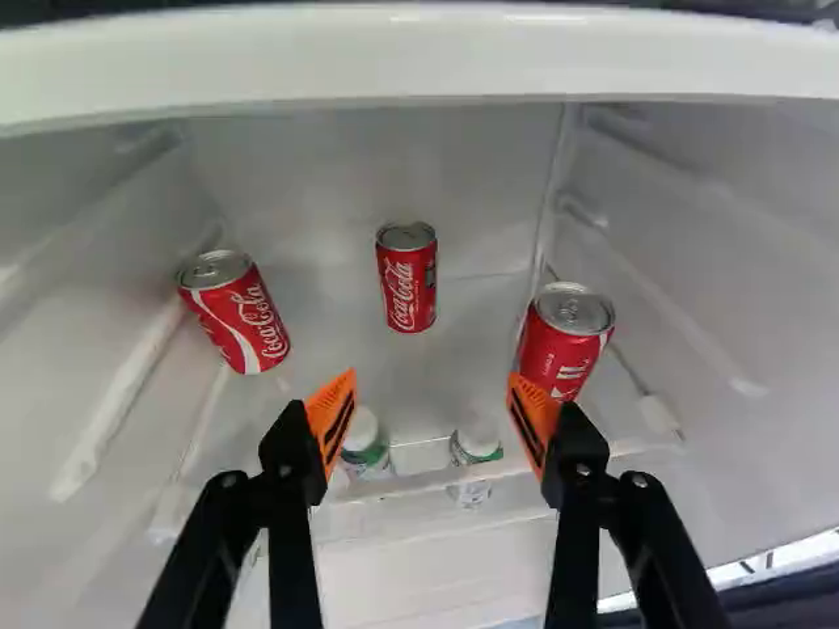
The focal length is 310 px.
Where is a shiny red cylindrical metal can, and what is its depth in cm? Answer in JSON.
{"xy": [223, 288], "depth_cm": 23.4}
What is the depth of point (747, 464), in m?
0.205
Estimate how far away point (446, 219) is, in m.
0.376
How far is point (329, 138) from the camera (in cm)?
30.0
